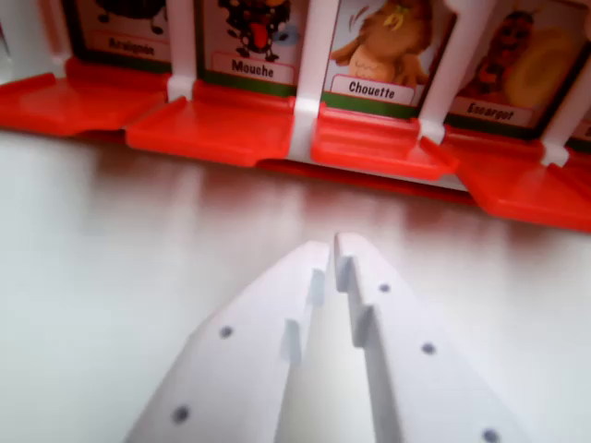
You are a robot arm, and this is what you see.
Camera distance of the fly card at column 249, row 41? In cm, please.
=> Approximately 8 centimetres.
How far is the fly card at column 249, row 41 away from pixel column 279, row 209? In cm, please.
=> About 5 centimetres.
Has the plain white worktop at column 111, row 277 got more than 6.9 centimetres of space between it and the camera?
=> Yes
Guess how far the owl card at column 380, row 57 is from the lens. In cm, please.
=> About 8 centimetres.
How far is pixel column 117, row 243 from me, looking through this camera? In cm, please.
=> Roughly 9 centimetres from the viewpoint.
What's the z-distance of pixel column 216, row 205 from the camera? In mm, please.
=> Around 96 millimetres.
